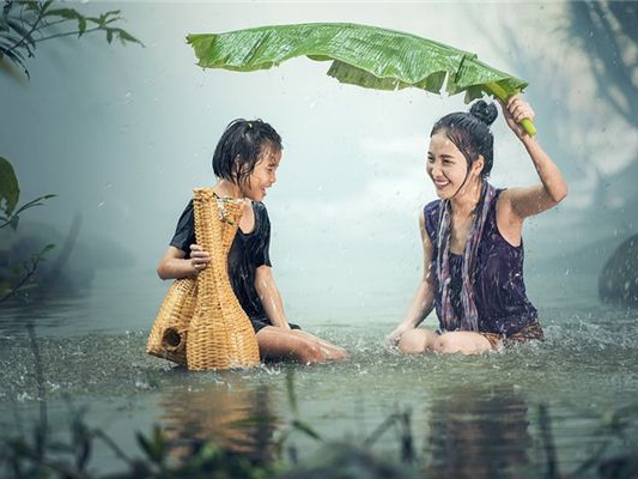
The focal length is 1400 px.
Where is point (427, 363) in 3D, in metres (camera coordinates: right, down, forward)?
(0.53, 0.60, 6.80)

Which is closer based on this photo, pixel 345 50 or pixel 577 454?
pixel 577 454

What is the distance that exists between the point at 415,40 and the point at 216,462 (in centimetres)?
393

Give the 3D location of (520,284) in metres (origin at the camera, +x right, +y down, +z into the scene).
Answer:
(1.08, 0.24, 7.47)

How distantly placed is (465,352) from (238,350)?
120 centimetres

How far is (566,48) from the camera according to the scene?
1516 cm

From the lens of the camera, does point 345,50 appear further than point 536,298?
No

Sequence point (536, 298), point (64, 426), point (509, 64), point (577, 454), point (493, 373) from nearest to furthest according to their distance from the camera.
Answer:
point (577, 454), point (64, 426), point (493, 373), point (536, 298), point (509, 64)

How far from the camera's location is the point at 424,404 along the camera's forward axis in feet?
18.0

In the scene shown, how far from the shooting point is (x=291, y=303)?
1290cm

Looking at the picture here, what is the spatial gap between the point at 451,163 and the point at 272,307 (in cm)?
128

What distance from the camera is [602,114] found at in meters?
15.3

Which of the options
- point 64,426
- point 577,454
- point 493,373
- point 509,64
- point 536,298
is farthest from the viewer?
point 509,64

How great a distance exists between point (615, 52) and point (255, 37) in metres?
8.74

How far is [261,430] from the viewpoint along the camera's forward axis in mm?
4873

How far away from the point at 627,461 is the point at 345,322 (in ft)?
22.2

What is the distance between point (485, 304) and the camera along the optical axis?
24.6ft

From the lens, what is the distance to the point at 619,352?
7.29 metres

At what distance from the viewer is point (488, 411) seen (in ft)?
17.2

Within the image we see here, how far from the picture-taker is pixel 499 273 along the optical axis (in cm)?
744

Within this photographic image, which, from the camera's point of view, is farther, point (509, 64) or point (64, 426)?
point (509, 64)

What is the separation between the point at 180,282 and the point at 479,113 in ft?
6.43

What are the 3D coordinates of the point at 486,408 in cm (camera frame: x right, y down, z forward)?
(64, 64, 530)
